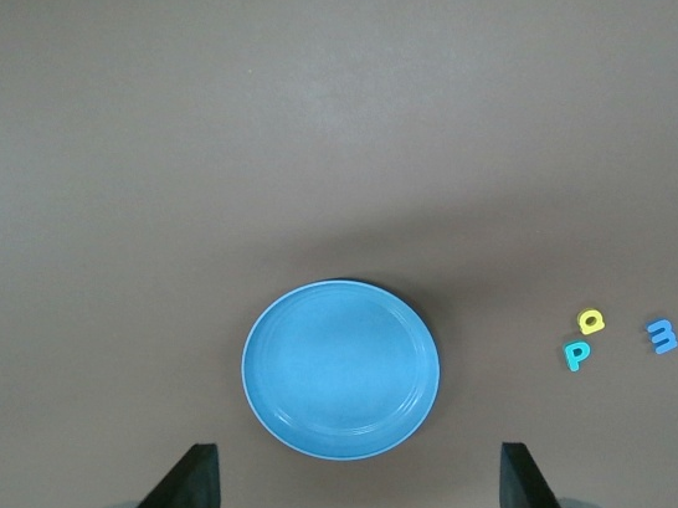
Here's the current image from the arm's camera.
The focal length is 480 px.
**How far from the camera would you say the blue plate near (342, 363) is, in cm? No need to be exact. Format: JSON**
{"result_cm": 50}

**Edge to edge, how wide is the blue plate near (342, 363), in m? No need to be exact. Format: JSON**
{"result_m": 0.20}

